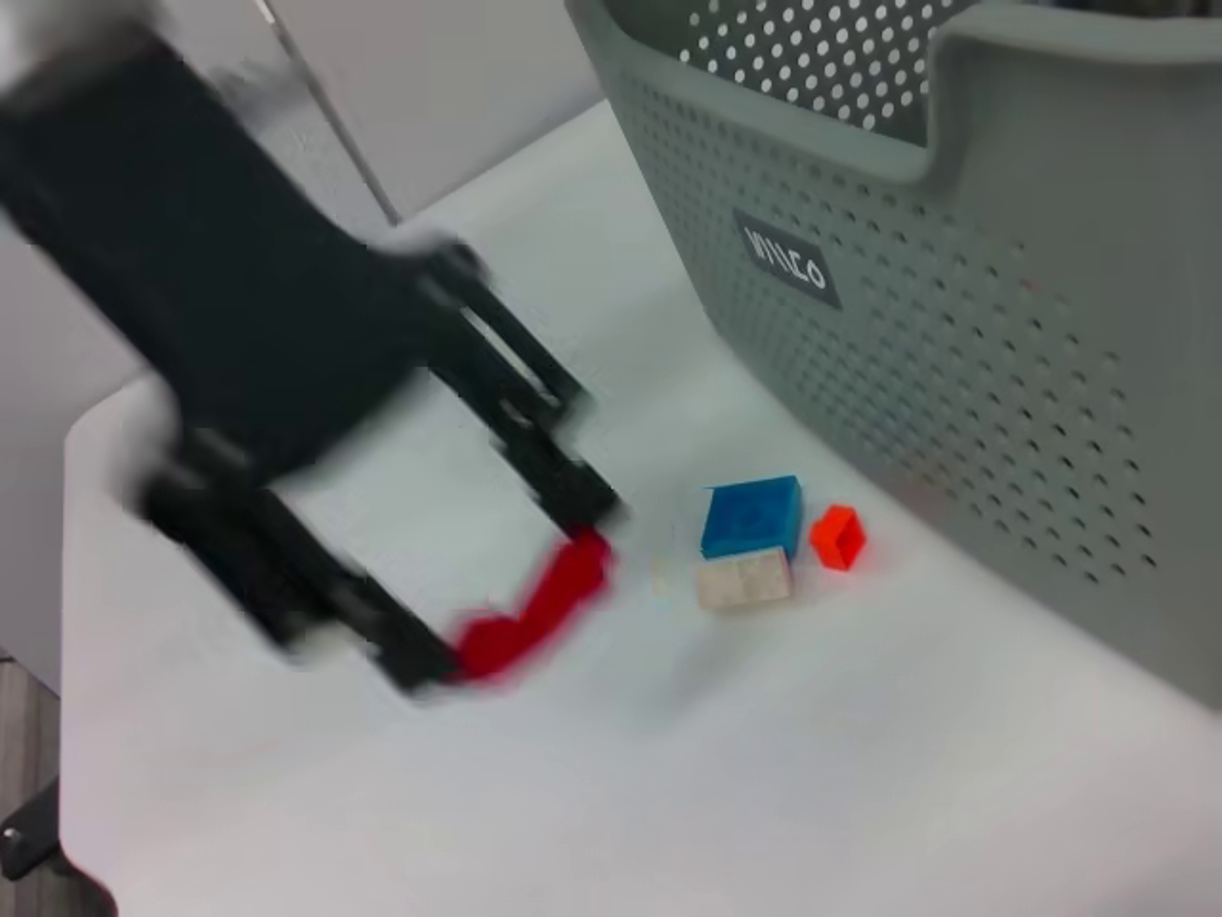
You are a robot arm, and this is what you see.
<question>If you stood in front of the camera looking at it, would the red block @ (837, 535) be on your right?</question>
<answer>No.</answer>
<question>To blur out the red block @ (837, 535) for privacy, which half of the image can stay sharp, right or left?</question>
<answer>Left.</answer>
